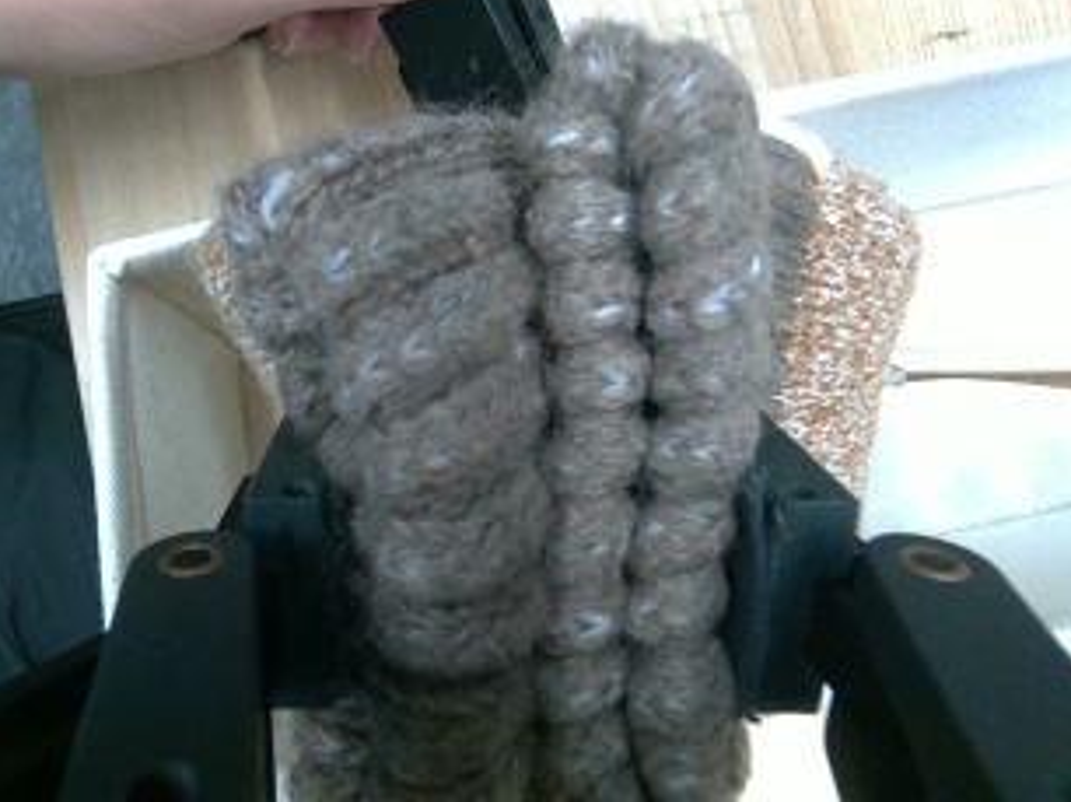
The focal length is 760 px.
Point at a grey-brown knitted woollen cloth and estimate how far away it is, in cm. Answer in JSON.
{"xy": [505, 306], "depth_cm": 7.7}
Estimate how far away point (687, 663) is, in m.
0.079
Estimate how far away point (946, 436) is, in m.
0.220
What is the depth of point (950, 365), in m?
0.222
